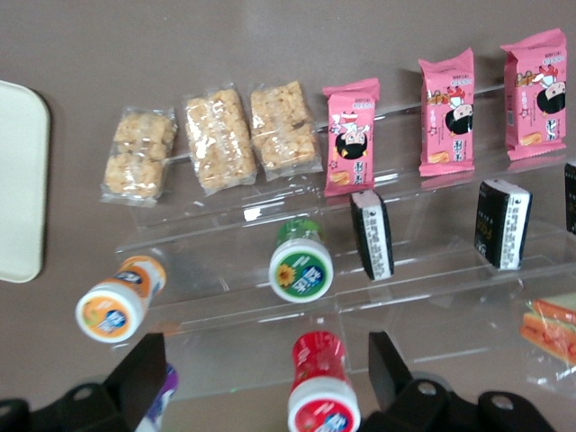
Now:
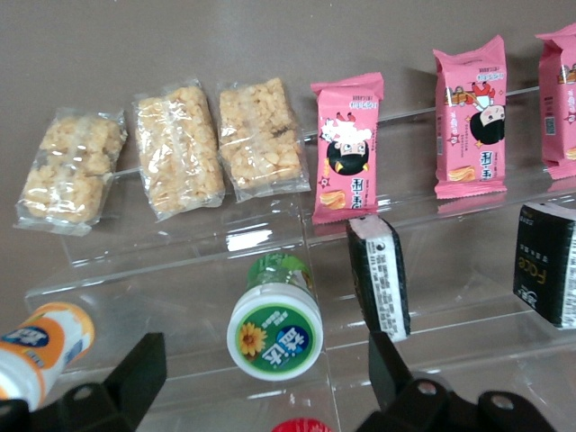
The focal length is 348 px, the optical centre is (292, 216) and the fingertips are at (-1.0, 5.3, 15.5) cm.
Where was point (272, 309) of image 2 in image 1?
[299, 255]
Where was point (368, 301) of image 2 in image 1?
[364, 251]
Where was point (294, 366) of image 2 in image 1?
[314, 293]
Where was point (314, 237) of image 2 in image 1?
[326, 206]
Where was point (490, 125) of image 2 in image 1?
[461, 120]
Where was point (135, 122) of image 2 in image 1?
[185, 118]
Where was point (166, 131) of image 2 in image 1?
[210, 126]
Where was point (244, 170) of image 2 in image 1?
[272, 156]
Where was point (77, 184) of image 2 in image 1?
[145, 168]
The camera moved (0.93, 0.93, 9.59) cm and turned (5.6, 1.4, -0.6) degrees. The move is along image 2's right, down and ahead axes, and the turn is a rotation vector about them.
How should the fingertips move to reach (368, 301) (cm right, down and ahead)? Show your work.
Same point in image 1: (364, 251)
Lens distortion: small
With the camera's turn undone = (364, 251) rotated by (-5.6, -1.4, 0.6) degrees = (356, 286)
Parallax in y = 286 - 301 = -15 px
Pixels from centre = 286 - 216 = 70 px
Depth = (focal length * move down - pixels from centre * move ahead) / parallax = (348 * 0.93 - 70 * 9.59) / (-15) = (323.64 - 671.3) / (-15) = -347.66 / (-15) = 23.2 cm
Right of the camera = (x - centre x) * depth / focal length = (368 - 292) * 23.2 / 348 = 5.1 cm
Down from the camera = (y - centre y) * depth / focal length = (301 - 216) * 23.2 / 348 = 5.7 cm
From the fingertips = (right, down, depth) - fingertips = (5.1, 5.7, 23.2) - (-1.0, 5.3, 15.5) = (6.1, 0.4, 7.7) cm
Between the fingers? no
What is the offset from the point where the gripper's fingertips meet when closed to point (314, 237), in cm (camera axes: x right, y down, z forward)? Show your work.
Same point in image 1: (326, 206)
Lens distortion: small
With the camera's turn undone = (326, 206) rotated by (-5.6, -1.4, 0.6) degrees = (317, 240)
Parallax in x = 317 - 314 = 3 px, too small to triangulate
Depth: about 29.3 cm
Right of the camera = (x - centre x) * depth / focal length = (314 - 292) * 29.3 / 348 = 1.9 cm
Down from the camera = (y - centre y) * depth / focal length = (237 - 216) * 29.3 / 348 = 1.8 cm
From the fingertips = (right, down, depth) - fingertips = (1.9, 1.8, 29.3) - (-1.0, 5.3, 15.5) = (2.9, -3.5, 13.8) cm
Between the fingers? no
